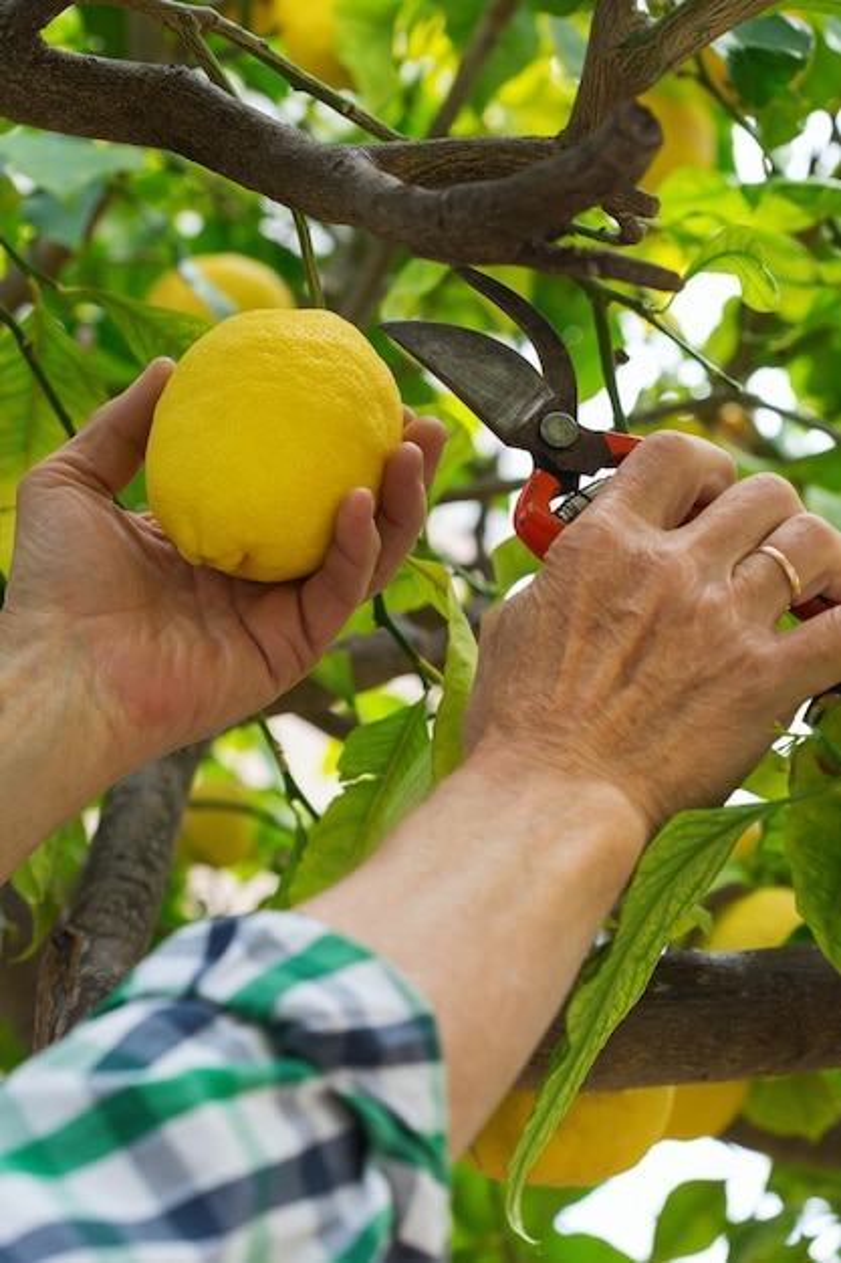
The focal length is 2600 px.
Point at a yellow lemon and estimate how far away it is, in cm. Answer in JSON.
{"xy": [269, 440], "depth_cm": 77.5}
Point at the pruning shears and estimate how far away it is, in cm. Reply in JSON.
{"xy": [531, 412], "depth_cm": 82.3}
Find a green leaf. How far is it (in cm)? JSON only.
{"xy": [630, 961], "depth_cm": 76.9}
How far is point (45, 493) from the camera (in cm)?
89.1
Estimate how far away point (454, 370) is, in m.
0.825
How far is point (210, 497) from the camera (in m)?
0.779
